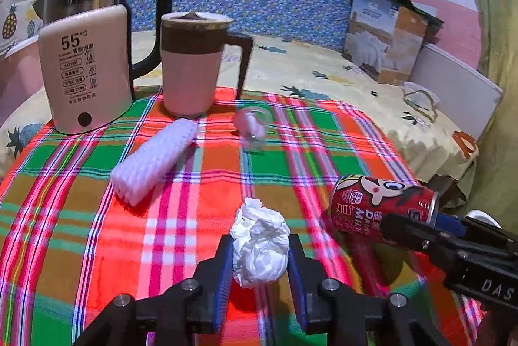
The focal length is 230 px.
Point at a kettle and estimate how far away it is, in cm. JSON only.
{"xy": [86, 70], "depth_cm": 18.6}
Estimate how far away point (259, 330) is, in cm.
12.8
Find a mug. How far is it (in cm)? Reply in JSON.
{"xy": [193, 63], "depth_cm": 23.3}
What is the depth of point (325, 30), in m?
1.184
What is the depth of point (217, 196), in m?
0.201
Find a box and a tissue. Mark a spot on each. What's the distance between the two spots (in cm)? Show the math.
Box: pixel (386, 37), depth ~ 89.4 cm
Tissue: pixel (260, 245), depth ~ 10.4 cm
Gap across the image ~ 103.5 cm
Depth gap = 89.4 - 10.4 = 79.0 cm
Distance = sqrt(gap across the image**2 + depth gap**2) = sqrt(103.5**2 + 79.0**2) = 130.2 cm
